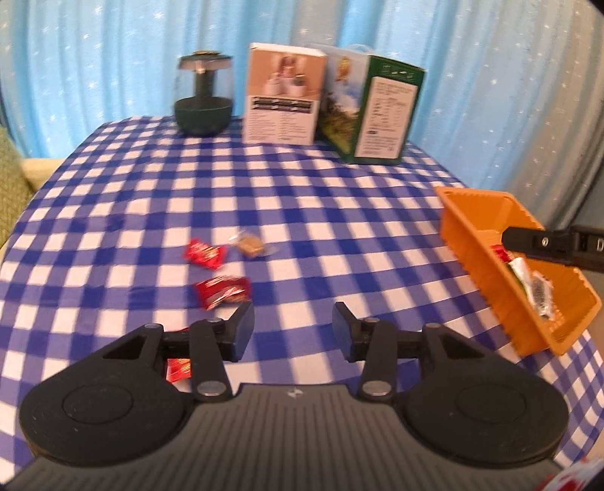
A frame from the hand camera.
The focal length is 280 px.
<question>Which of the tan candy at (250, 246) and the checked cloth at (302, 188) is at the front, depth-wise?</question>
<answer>The tan candy.</answer>
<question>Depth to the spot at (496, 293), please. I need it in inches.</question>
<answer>Around 10.3 inches.</answer>
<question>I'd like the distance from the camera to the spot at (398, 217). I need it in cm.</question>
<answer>Around 38.8 centimetres.</answer>
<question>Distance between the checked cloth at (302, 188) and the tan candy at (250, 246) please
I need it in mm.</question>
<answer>Around 146 millimetres.</answer>
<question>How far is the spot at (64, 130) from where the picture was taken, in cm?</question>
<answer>Around 75.6 centimetres.</answer>
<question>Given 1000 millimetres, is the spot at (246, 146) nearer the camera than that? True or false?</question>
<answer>True.</answer>
